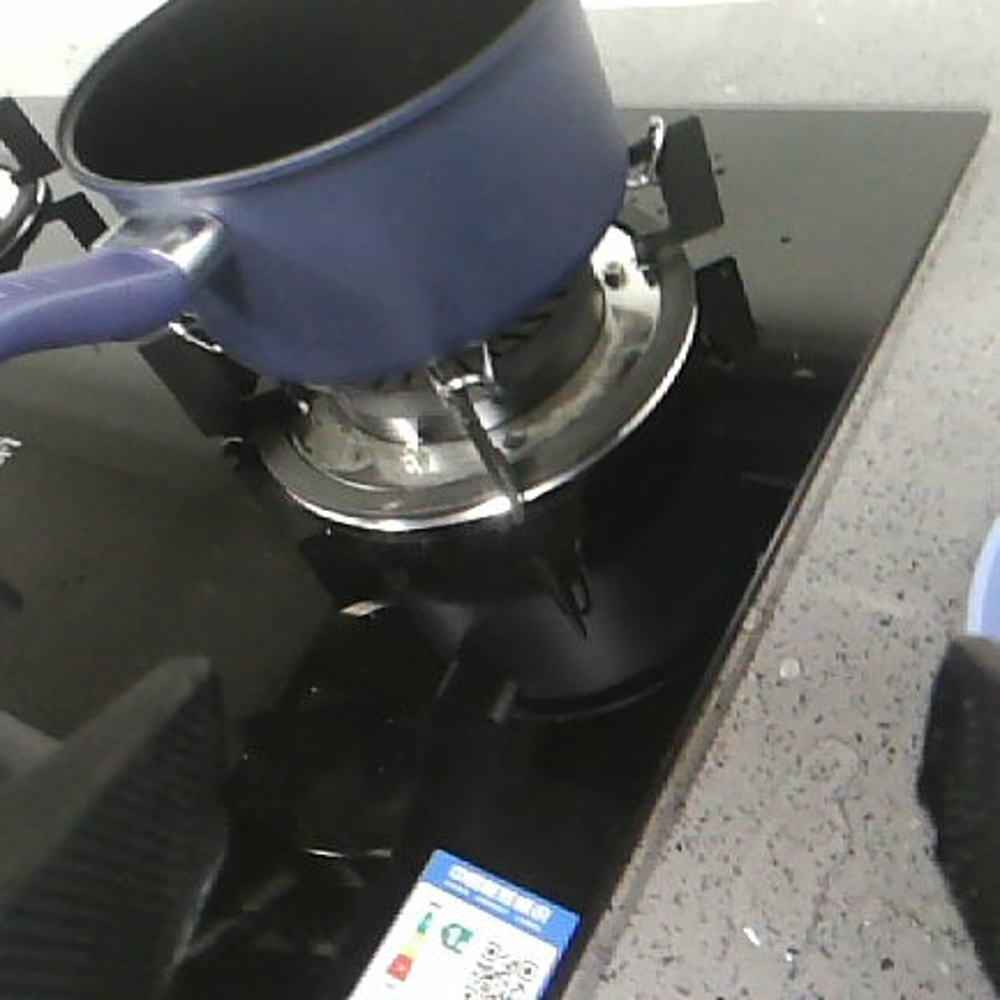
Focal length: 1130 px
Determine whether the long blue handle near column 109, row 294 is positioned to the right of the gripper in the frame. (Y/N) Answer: N
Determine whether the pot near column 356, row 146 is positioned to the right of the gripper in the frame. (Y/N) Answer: N
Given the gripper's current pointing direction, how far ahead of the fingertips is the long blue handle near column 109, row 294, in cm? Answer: 18.0
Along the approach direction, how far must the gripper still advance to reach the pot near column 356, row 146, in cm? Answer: 19.6
